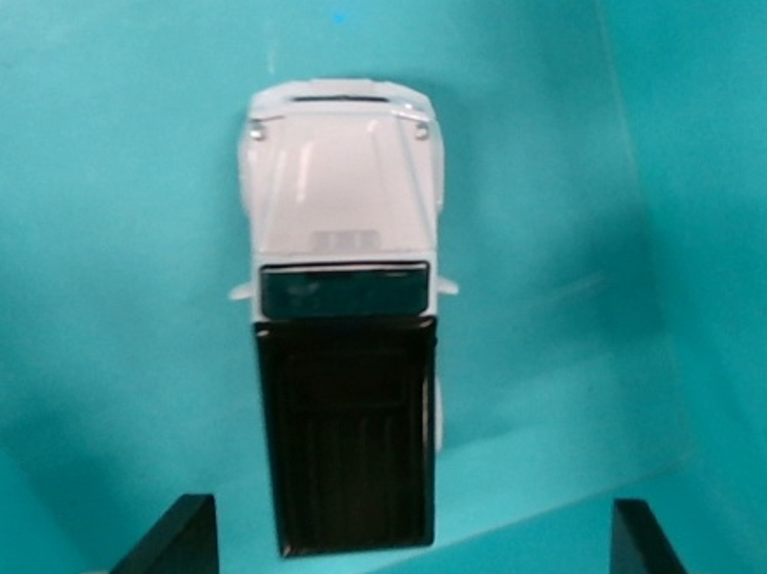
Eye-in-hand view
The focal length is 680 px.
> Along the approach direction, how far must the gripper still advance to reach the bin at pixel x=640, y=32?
In the gripper's forward direction, the gap from the tips to the bin measures 23 millimeters.
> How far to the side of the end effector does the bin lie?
The side offset from the fingertips to the bin works out to 56 millimeters to the right.
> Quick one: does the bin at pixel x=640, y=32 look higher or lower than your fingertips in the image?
The bin at pixel x=640, y=32 is higher in the image.
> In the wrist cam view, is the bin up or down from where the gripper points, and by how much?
Viewed through the wrist-mounted camera, the bin is displaced vertically from the gripper's boresight by 119 millimeters up.
